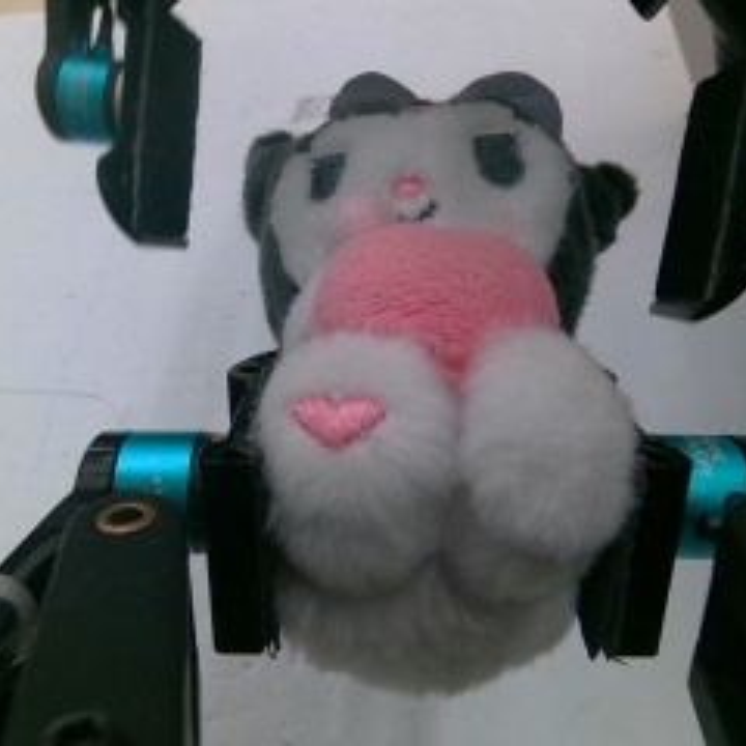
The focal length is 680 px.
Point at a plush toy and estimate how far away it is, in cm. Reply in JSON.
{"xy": [446, 430], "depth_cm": 6.8}
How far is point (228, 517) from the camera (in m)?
0.077
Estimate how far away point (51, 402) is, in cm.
29.7
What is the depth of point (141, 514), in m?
0.070
